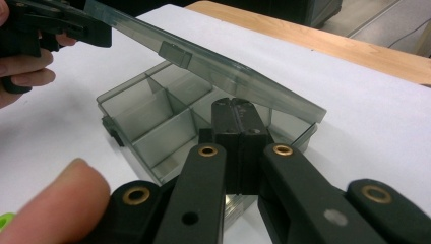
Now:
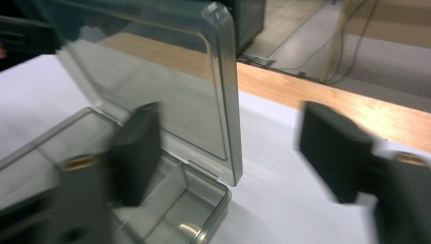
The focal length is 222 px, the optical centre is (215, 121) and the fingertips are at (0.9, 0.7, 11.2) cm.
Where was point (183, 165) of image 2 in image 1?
[272, 104]
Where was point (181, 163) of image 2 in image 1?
[271, 103]
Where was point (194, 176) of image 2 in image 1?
[280, 113]
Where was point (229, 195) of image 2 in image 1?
[315, 127]
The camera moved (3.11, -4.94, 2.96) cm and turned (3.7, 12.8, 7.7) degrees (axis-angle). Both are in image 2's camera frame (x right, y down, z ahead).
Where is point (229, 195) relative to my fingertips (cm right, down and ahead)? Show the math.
In image 1: (315, 127)
Lens distortion: small
Without the rotation = (315, 127) rotated by (-3.7, -12.8, -7.7) degrees = (261, 131)
Disparity in y = 131 - 195 = -64 px
Pixels from centre = 131 - 121 = 10 px
Depth = (focal length · move down - pixels from centre · move ahead) / disparity = (222 · (-4.94) - 10 · 2.96) / (-64) = (-1096.68 - 29.6) / (-64) = -1126.28 / (-64) = 17.6 cm
Right of the camera = (x - centre x) · depth / focal length = (229 - 215) · 17.6 / 222 = 1.1 cm
Down from the camera = (y - centre y) · depth / focal length = (195 - 121) · 17.6 / 222 = 5.9 cm
Offset = (right, down, depth) - fingertips = (1.1, 5.9, 17.6) - (0.9, 0.7, 11.2) = (0.2, 5.2, 6.4) cm
Would the fingertips close on that exact spot? no
